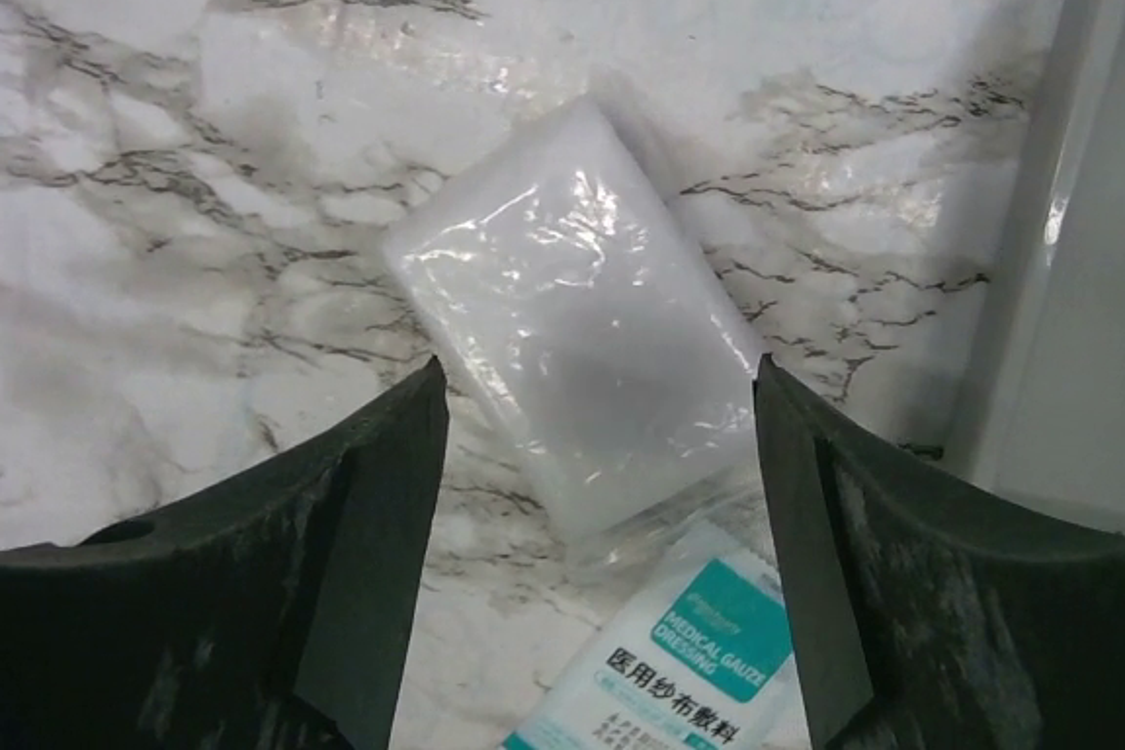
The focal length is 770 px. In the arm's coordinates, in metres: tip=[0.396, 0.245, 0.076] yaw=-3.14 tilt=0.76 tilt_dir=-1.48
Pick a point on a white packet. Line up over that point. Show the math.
White packet: pixel (553, 280)
Going straight down, the gripper lands at: (617, 348)
Offset right in the image ~ -0.015 m
Offset up in the image ~ 0.017 m
Image right, in the arm's axes = (cos(yaw), sin(yaw)) = (cos(-3.14), sin(-3.14)) = (-1.000, -0.002)
Image up, in the arm's axes = (-sin(yaw), cos(yaw)) = (0.002, -1.000)
Move = offset right * image right + offset up * image up = -0.015 * (-1.000, -0.002) + 0.017 * (0.002, -1.000) = (0.015, -0.017) m
New position = tip + move = (0.396, 0.245) + (0.015, -0.017) = (0.411, 0.228) m
Distance to move = sqrt(0.015**2 + (-0.017)**2) = 0.023 m
Lined up already (within 0.02 m)? 0.023 >= 0.02, so no
